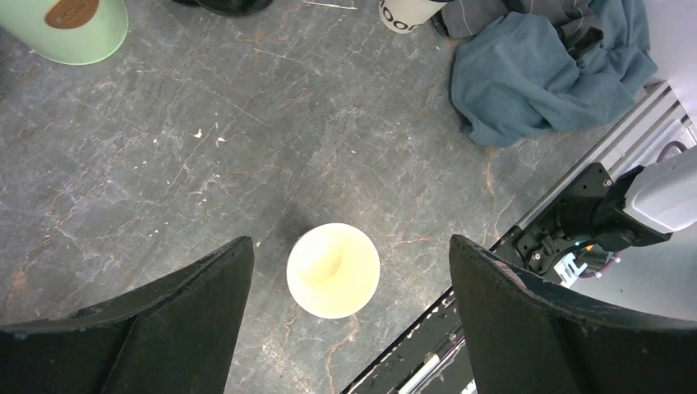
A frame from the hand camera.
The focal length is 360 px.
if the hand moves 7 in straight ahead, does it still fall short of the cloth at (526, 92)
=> yes
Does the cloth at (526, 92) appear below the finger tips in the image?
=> No
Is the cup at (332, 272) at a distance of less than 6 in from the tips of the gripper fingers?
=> no
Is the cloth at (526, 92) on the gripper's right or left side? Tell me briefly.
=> Right!
